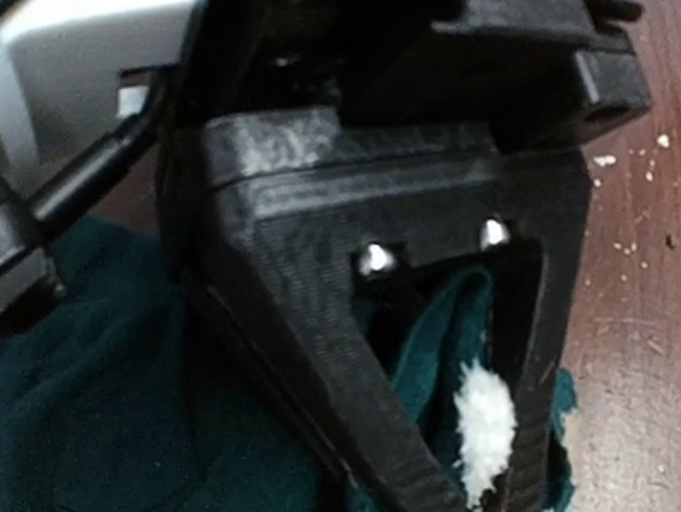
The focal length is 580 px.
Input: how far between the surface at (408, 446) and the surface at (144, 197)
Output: Roughly 12.0 cm.
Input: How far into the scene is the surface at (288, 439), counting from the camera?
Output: Roughly 11.7 cm.
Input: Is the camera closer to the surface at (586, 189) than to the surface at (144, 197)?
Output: Yep.
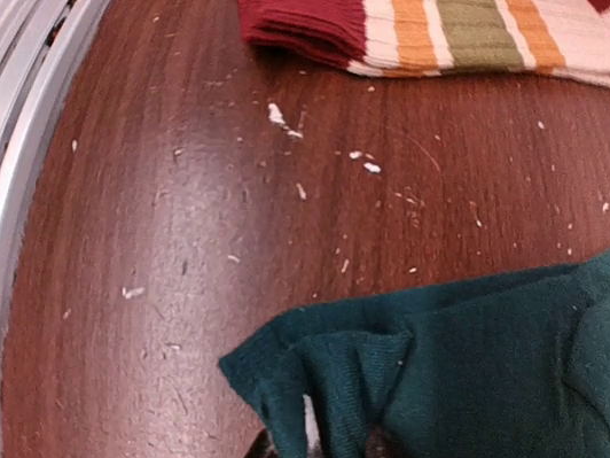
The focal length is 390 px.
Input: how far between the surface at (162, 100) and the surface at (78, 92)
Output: Roughly 4.3 cm.
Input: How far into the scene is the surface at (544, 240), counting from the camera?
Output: Roughly 11.2 cm.
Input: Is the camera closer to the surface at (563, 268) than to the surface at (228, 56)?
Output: Yep.
